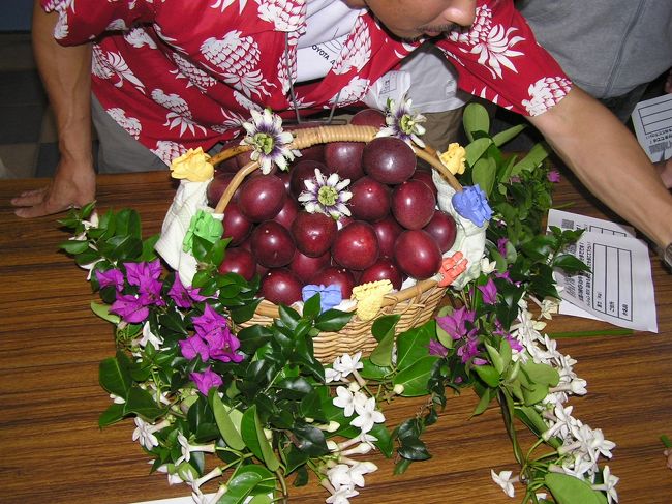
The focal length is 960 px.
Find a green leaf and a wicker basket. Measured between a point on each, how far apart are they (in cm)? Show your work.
Green leaf: pixel (257, 439), depth ≈ 99.2 cm
Wicker basket: pixel (393, 303), depth ≈ 105.6 cm
Difference across the image ≈ 19.8 cm
Depth difference = 105.6 − 99.2 = 6.4 cm
Distance = √(difference across the image² + depth difference²) = √(19.8² + 6.4²) = 20.8 cm
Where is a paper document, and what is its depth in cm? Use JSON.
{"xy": [609, 273], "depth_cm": 129.3}
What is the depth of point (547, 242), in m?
1.18
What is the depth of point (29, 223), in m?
1.29
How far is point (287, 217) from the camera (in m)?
1.11
